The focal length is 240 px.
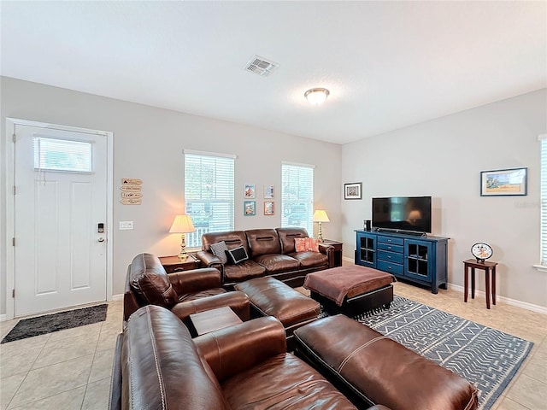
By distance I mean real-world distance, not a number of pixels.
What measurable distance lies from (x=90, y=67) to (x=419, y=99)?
4.22m

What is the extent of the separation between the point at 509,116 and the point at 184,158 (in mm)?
4923

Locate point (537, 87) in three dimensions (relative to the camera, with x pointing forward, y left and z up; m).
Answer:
(3.10, -3.41, 1.52)

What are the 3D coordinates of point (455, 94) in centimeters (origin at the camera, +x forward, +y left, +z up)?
(329, -250, 152)

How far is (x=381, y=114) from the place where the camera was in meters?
4.03

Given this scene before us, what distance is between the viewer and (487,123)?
11.8 feet

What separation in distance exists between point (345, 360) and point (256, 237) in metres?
2.97

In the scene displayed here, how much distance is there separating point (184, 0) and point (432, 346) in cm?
374

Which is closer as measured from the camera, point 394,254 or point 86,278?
point 86,278

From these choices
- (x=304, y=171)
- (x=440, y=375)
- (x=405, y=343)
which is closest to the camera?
(x=440, y=375)

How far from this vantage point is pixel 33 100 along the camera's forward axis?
9.96 ft

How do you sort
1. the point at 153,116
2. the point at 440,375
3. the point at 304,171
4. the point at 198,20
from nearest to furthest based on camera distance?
the point at 440,375 → the point at 198,20 → the point at 153,116 → the point at 304,171

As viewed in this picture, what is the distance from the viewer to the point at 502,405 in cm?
172

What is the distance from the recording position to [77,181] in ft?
10.7

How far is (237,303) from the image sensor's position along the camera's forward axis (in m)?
2.14

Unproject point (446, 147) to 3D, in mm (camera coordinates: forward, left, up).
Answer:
(4094, -2952, 984)

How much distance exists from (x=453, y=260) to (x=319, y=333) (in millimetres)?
3537

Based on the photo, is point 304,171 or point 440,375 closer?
point 440,375

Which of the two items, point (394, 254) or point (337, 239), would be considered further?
point (337, 239)

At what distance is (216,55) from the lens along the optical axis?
246cm

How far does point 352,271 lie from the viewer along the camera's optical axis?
3273 millimetres

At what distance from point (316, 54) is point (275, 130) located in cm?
257

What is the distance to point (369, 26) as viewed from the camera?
204cm
